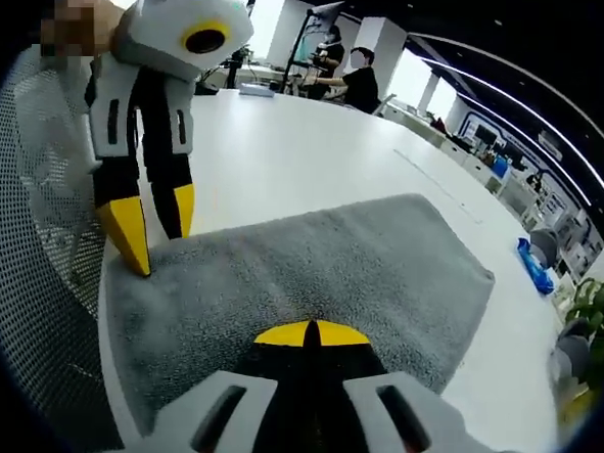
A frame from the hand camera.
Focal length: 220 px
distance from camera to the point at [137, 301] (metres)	0.09
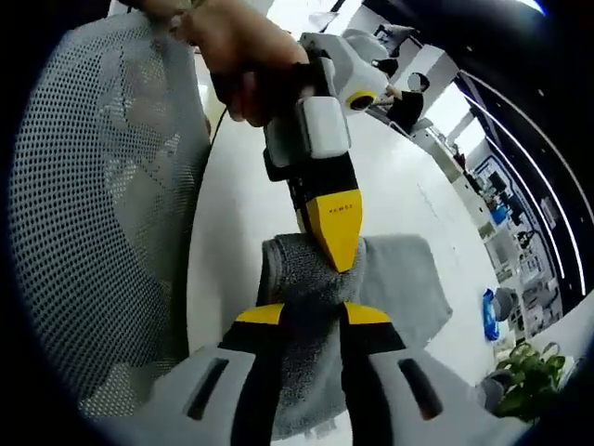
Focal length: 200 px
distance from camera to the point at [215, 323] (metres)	0.13
